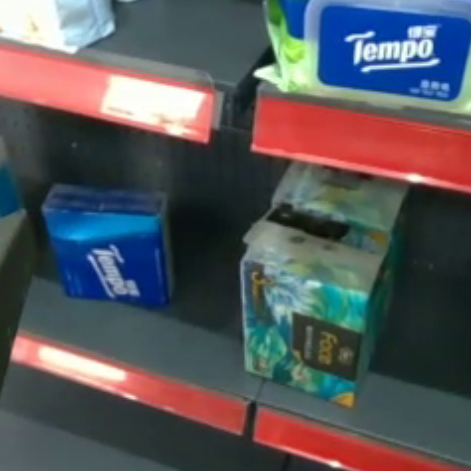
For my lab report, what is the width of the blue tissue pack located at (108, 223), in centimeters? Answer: 15.1
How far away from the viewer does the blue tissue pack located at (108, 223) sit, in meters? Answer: 0.773
